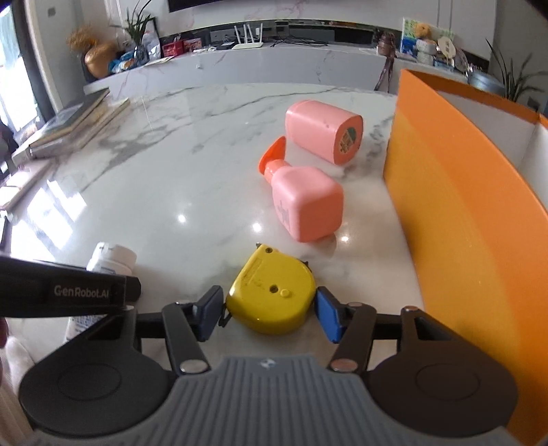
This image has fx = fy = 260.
[INFO] range the open orange box at [445, 206] to the yellow tape measure at [274, 295]: 117 millimeters.
[INFO] closer: the orange pump or the yellow tape measure: The yellow tape measure.
[INFO] the yellow tape measure width across: 44 millimeters.
[INFO] less depth (the open orange box vs the marble shelf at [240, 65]): The open orange box.
